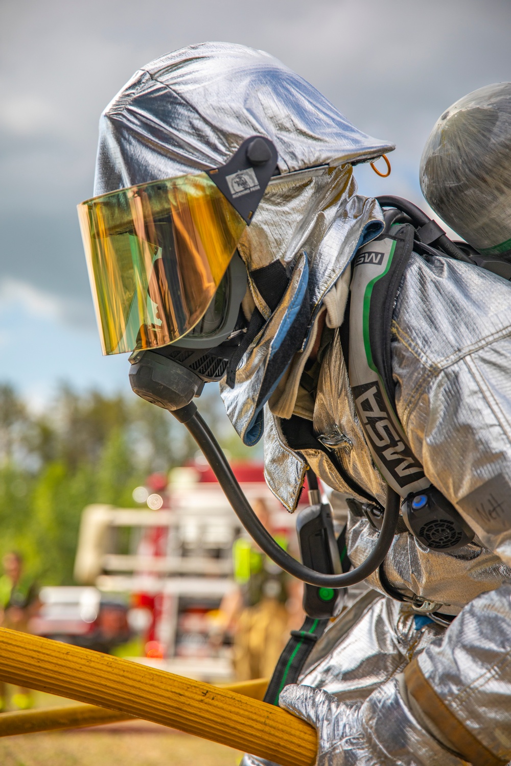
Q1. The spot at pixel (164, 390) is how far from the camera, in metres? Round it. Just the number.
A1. 1.23

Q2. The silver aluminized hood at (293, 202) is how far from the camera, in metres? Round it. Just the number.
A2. 1.19

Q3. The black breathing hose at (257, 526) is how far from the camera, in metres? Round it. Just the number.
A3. 1.34

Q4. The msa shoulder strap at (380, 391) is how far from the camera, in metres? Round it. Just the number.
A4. 1.10

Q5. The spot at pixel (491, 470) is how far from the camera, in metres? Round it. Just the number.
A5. 1.01

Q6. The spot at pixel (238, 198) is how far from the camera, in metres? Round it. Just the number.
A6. 1.15

